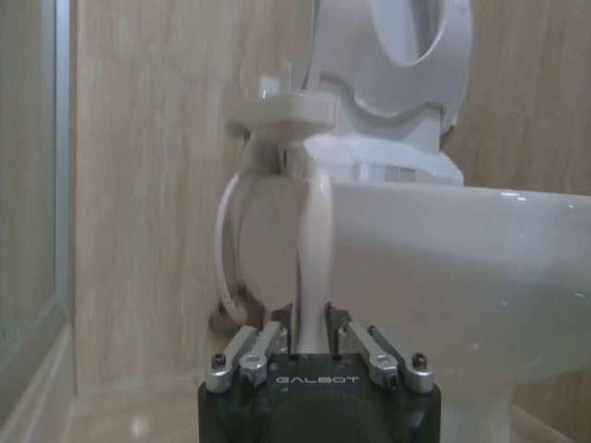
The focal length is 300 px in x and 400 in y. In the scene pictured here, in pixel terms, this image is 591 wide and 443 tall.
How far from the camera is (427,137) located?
0.676 meters

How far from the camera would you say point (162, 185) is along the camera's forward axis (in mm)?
769

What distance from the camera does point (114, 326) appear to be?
0.727 metres

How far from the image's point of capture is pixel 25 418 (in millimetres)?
474

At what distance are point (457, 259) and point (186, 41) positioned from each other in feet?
2.460

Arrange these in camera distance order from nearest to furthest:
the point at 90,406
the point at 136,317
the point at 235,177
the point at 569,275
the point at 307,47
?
the point at 569,275, the point at 307,47, the point at 235,177, the point at 90,406, the point at 136,317

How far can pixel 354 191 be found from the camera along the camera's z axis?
1.234 feet

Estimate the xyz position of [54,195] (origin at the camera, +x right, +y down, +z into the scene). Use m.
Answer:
(-0.539, -0.050, 0.663)

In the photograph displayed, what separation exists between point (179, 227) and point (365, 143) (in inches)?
19.93

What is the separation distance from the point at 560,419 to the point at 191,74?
1139 millimetres

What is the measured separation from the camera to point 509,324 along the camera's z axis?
0.299m

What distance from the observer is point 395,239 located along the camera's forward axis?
0.339m

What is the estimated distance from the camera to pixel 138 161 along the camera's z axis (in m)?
0.741

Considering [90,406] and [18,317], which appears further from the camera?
[90,406]

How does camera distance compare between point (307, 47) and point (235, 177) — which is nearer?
point (307, 47)

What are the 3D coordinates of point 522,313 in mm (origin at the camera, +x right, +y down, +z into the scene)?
(220, 65, 290)

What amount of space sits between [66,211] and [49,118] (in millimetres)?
154

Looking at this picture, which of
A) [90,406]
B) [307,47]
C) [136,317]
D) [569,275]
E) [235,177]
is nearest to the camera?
[569,275]

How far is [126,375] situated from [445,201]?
31.66 inches

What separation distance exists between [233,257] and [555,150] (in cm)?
85.2

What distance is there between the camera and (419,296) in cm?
33.6

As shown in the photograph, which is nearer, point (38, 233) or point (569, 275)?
point (569, 275)

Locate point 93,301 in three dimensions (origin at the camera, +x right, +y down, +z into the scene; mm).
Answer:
(-483, 136, 708)
